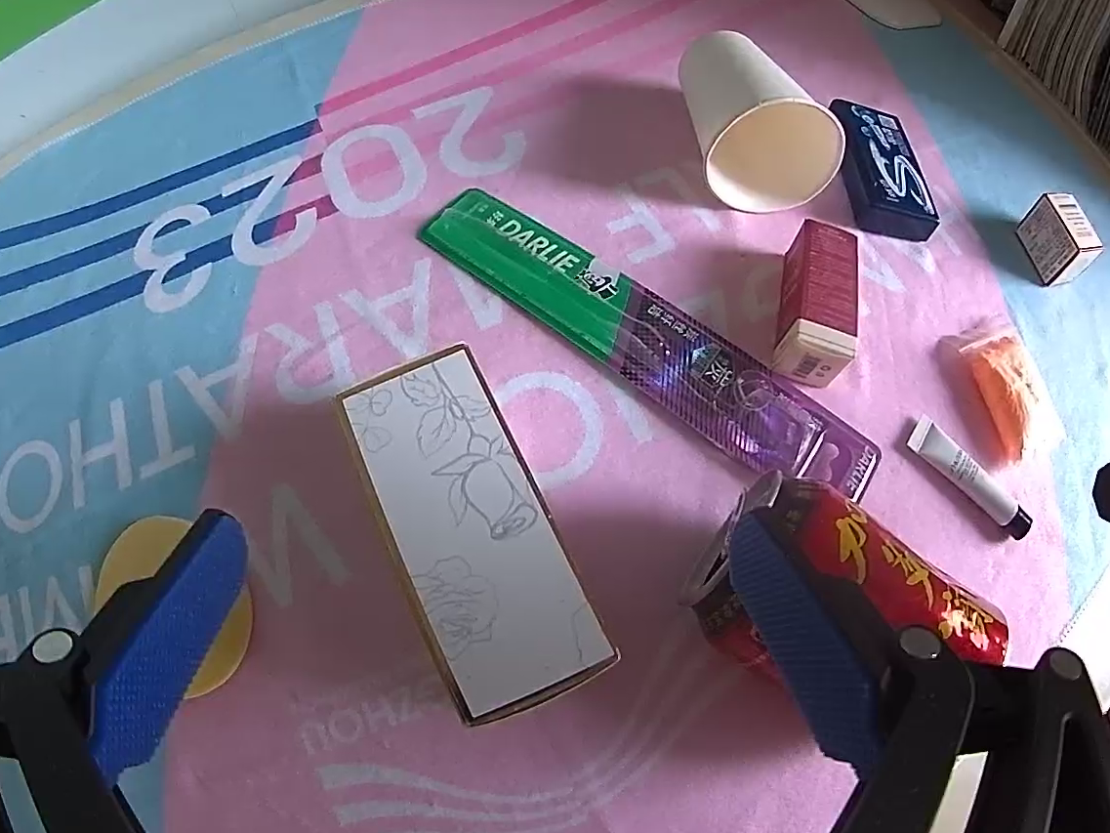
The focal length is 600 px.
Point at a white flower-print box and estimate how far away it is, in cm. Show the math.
Pixel: (478, 530)
Edges: (398, 568), (543, 499)
Apparent span = sqrt((543 - 398)**2 + (568 - 499)**2) = 161 px
True span ~ 4.6 cm
Depth = focal length * true span / apparent span = 600 * 4.6 / 161 = 17.1 cm
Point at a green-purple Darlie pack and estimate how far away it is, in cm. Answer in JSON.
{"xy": [644, 335], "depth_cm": 24.6}
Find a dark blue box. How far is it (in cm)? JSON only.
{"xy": [888, 169], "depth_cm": 26.6}
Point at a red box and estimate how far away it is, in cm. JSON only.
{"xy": [820, 296], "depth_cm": 22.2}
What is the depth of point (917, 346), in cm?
24.0
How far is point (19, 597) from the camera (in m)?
0.204
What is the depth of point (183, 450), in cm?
23.6
